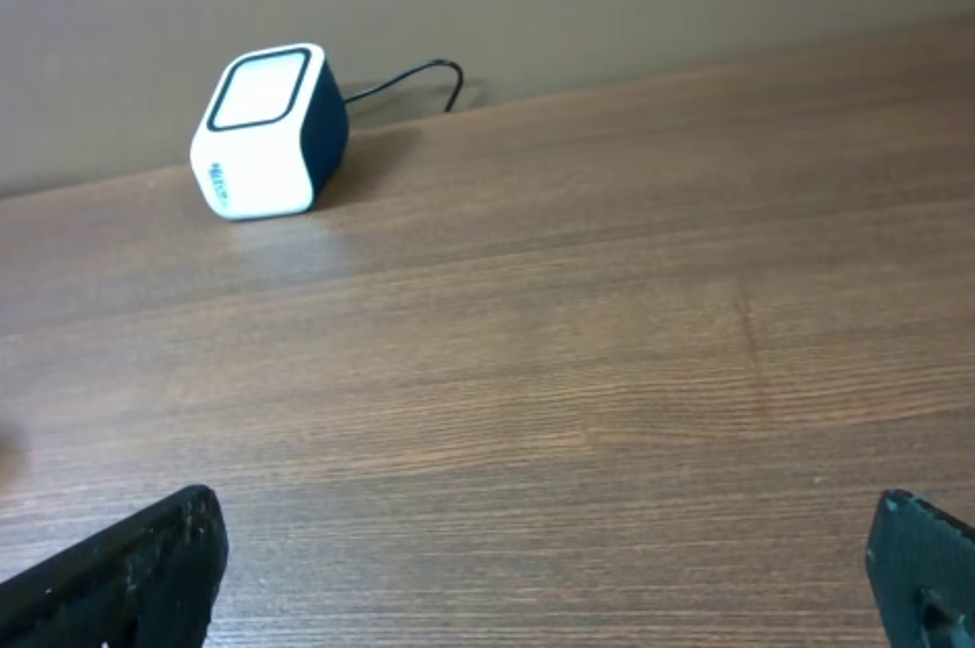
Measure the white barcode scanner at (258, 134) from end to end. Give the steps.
Physical size ~ 11.3 cm
Opposite edges: (192, 145), (347, 120)
Apparent size = sqrt((347 - 192)**2 + (145 - 120)**2) = 157 px
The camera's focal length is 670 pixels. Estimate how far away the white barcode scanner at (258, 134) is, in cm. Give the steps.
Distance from the camera = focal length * physical size / apparent size = 670 * 11.3 / 157 = 48.2 cm
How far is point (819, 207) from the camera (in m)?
0.38
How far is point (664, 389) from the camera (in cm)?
29.3
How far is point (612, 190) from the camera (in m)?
0.43
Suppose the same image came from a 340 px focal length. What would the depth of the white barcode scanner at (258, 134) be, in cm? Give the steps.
Distance from the camera = focal length * physical size / apparent size = 340 * 11.3 / 157 = 24.5 cm
